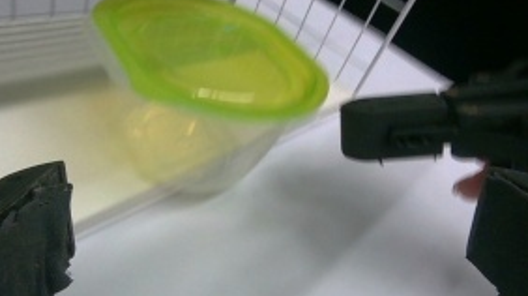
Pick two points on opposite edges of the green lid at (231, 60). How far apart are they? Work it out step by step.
Physical size ≈ 10.5 cm
Edge pixels: (97, 27), (326, 84)
Apparent size = √((326 − 97)² + (84 − 27)²) = 236 px
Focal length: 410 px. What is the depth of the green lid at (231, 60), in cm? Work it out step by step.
Distance = focal length × physical size ÷ apparent size = 410 × 10.5 ÷ 236 = 18.2 cm
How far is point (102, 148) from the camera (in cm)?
20.1
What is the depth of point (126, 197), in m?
0.186
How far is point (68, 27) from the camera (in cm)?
26.8
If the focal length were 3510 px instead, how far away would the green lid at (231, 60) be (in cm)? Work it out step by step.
Distance = focal length × physical size ÷ apparent size = 3510 × 10.5 ÷ 236 = 156.2 cm
